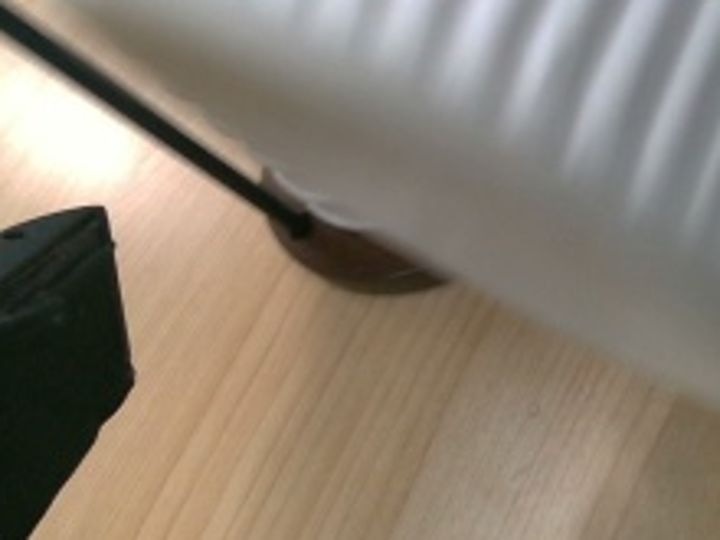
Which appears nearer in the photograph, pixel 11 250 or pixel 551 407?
pixel 11 250

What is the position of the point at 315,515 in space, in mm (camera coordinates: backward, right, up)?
(-182, -10, -61)

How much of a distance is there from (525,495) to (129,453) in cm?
13.0

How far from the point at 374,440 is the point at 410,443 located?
0.034 ft

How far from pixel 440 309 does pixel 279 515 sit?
0.221 feet

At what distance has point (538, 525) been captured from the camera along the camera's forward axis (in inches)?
5.91

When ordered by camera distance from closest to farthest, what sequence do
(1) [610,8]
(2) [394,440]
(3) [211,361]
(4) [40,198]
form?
1. (1) [610,8]
2. (2) [394,440]
3. (3) [211,361]
4. (4) [40,198]

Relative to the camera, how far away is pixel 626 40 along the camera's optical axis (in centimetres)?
5.6

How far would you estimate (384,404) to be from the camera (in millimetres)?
184

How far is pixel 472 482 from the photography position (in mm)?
162

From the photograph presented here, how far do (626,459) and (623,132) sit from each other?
10.7cm

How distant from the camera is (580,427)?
15.3cm

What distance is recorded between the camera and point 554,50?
5.6cm

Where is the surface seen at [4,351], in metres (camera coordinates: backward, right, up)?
(-0.073, -0.034, -0.008)

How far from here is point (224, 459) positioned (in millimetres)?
206

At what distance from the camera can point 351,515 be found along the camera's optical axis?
17.6 centimetres

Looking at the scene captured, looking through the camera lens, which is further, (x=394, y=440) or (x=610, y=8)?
(x=394, y=440)

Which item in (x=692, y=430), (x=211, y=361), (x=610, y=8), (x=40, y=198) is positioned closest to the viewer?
(x=610, y=8)

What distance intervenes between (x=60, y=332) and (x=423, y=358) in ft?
0.38

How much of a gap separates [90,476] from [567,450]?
0.506 ft

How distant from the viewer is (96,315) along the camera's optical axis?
88mm

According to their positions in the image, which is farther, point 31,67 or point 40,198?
point 31,67

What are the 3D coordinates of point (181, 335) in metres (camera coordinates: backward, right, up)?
(-0.239, -0.057, -0.021)
